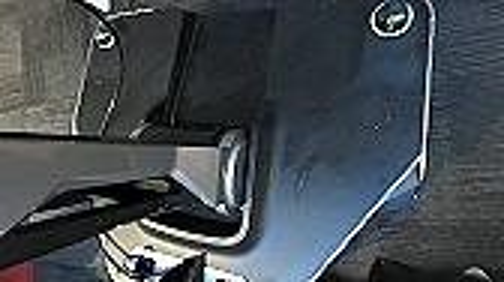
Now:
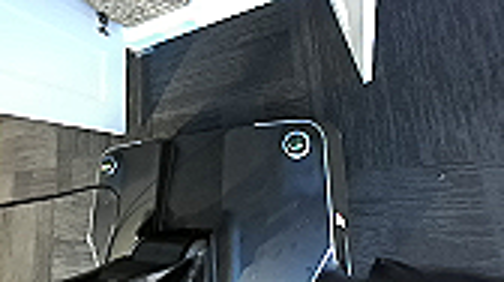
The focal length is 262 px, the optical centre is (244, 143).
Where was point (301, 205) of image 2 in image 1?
[384, 100]
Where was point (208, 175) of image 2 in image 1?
[244, 60]
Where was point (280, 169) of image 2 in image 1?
[360, 51]
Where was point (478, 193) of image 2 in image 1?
out of view
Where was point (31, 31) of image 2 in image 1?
out of view
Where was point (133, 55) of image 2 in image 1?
out of view
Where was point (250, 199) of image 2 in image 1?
[308, 88]
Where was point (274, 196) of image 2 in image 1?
[345, 86]
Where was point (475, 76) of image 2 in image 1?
out of view
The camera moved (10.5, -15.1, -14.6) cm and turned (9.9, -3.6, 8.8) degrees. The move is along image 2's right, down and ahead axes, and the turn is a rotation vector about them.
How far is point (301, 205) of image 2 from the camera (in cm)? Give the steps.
In image 1: (384, 100)
Lens distortion: small
Corrected for the turn = (384, 100) rotated by (-9.9, 3.6, -8.8) degrees = (398, 122)
Parallax in x = 398 − 301 = 97 px
Pixels from centre = 398 − 244 = 154 px
Depth = (focal length × move right − pixels from centre × move ahead) / parallax = (262 × 10.5 − 154 × (-14.6)) / 97 = (2751 − (-2248.4)) / 97 = 4999.4 / 97 = 51.5 cm
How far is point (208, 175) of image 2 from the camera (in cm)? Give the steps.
In image 1: (244, 60)
Lens distortion: small
Corrected for the turn = (244, 60) rotated by (-9.9, 3.6, -8.8) degrees = (251, 107)
Parallax in y = 107 − 175 = -68 px
Pixels from centre = 107 − 143 = -36 px
Depth = (focal length × move down − pixels from centre × move ahead) / parallax = (262 × (-15.1) − (-36) × (-14.6)) / (-68) = (-3956.2 − 525.6) / (-68) = -4481.8 / (-68) = 65.9 cm
